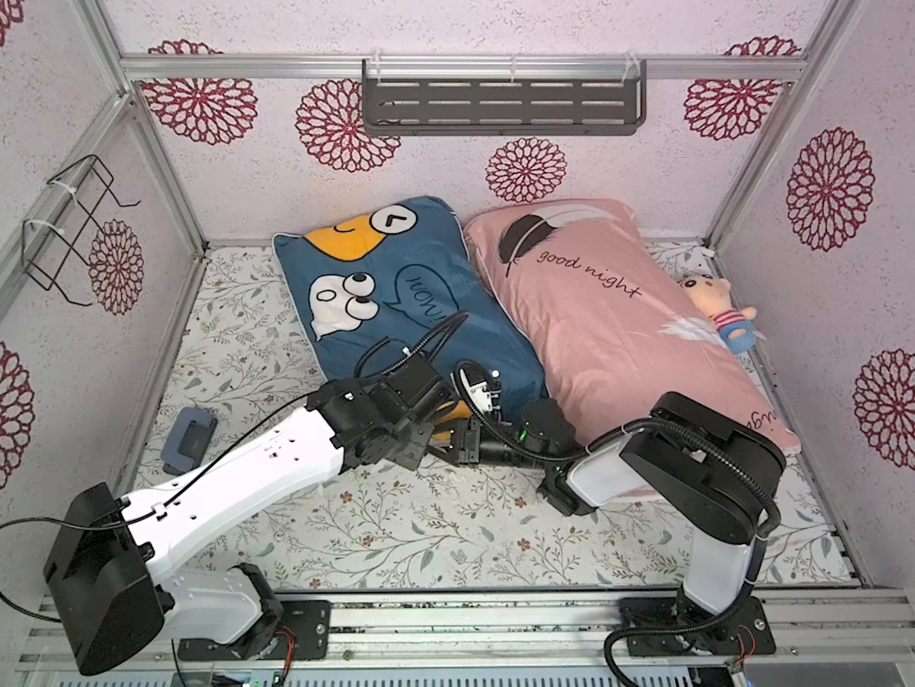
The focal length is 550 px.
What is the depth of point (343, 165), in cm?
113.1
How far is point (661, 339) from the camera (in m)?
0.899
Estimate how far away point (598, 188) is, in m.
1.191
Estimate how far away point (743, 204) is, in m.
1.166
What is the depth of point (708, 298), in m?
1.035
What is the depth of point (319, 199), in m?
1.194
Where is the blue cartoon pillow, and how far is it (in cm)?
(365, 291), 106.7 cm
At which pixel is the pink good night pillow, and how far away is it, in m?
(612, 331), 0.912 m
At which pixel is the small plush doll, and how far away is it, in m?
(736, 329), 0.981 m
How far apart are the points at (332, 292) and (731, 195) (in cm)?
87.1
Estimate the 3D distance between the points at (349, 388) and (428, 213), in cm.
68.5
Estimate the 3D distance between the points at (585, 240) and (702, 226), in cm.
38.1
